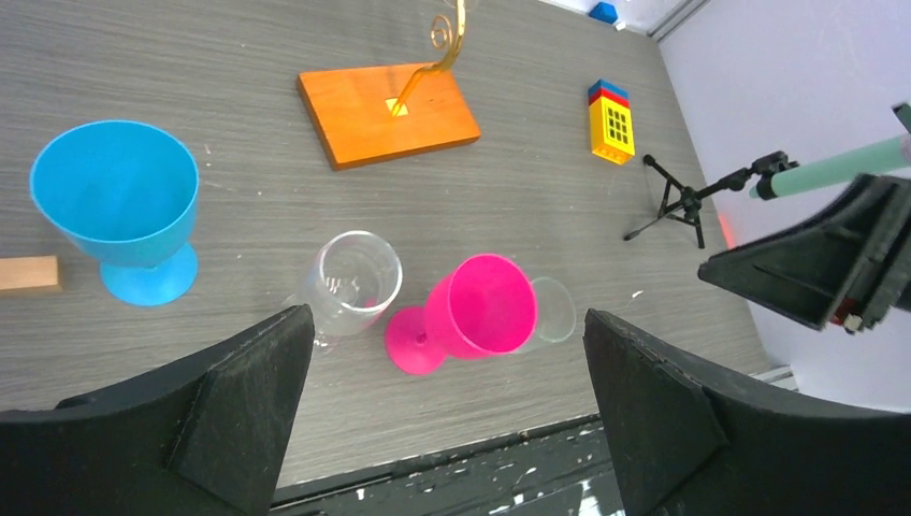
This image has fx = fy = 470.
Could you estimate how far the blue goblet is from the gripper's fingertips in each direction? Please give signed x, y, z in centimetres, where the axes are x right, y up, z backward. -23.3, 7.8, -17.0
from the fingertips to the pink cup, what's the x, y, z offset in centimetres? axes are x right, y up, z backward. 3.9, -1.3, -27.6
